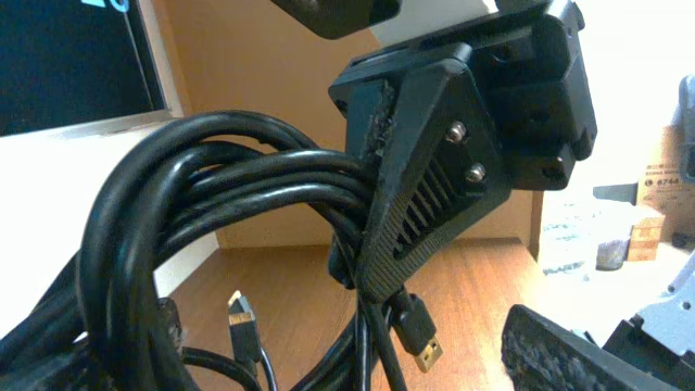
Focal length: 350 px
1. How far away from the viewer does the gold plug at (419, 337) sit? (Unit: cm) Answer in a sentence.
The depth at the gold plug at (419, 337) is 12.3 centimeters.
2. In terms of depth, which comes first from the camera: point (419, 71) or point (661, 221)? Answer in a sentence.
Comparing how far point (419, 71) and point (661, 221) are from the camera, the nearer is point (419, 71).
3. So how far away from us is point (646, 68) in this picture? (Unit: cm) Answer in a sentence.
Point (646, 68) has a depth from the camera of 190.1 centimeters.
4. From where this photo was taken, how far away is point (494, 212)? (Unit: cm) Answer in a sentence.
The depth of point (494, 212) is 84.7 centimeters.
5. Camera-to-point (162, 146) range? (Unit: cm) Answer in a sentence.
From where the picture was taken, point (162, 146) is about 7.9 centimeters away.
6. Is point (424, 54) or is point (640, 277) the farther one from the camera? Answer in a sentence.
From the camera's viewpoint, the farther of point (424, 54) and point (640, 277) is point (640, 277).
